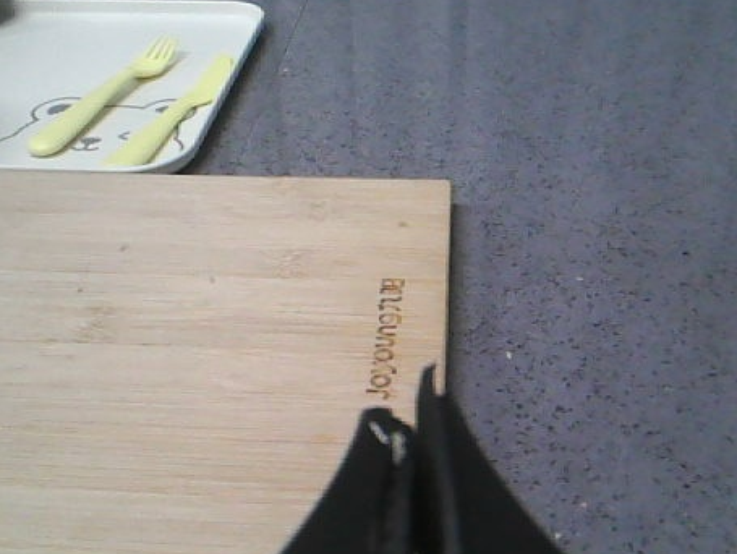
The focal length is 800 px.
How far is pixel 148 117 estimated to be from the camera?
50.2cm

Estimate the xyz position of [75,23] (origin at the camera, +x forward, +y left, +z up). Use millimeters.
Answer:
(634, 230, 200)

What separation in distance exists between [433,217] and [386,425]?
27.6 centimetres

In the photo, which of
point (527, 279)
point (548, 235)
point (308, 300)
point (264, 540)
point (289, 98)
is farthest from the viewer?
point (289, 98)

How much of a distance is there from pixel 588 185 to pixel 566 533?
8.70 inches

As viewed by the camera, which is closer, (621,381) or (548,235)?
(621,381)

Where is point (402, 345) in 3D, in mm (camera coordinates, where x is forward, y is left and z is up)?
(314, -13, -27)

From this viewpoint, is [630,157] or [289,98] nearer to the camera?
[630,157]

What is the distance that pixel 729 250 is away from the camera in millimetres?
381

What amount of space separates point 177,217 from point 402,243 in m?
0.112

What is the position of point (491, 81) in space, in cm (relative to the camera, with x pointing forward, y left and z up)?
(54.0, -8.4, 13.4)

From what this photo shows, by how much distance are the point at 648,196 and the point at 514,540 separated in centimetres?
37.4

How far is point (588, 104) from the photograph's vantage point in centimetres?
50.6

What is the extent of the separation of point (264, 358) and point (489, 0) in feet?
1.525

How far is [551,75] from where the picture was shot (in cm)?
54.4

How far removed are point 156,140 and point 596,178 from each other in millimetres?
255

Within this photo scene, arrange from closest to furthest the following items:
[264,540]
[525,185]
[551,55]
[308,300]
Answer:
[264,540]
[308,300]
[525,185]
[551,55]

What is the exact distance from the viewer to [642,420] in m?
0.300

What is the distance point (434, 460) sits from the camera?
0.095m

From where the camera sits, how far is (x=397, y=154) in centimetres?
46.4

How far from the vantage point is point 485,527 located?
8.1 cm

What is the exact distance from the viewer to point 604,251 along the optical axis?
1.258ft
